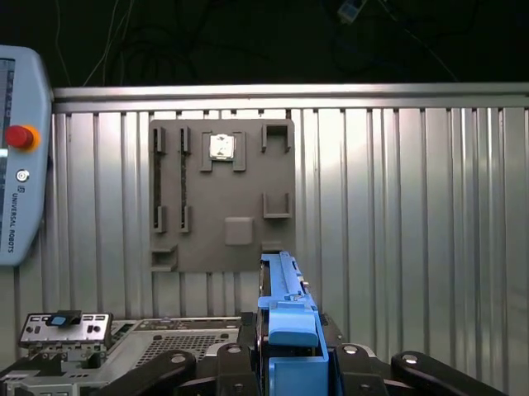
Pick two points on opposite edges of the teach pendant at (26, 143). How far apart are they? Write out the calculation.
Real size ≈ 27.9 cm
Endpoints: (26, 48), (26, 255)
Apparent size = 255 - 48 = 207 px
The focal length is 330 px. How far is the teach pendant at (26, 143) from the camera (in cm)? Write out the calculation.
Depth = focal length · real size / apparent size = 330 · 27.9 / 207 = 44.5 cm
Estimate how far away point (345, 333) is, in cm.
47.9
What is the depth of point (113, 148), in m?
0.470
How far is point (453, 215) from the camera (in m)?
0.483
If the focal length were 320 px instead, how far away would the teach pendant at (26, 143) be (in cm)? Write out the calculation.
Depth = focal length · real size / apparent size = 320 · 27.9 / 207 = 43.1 cm
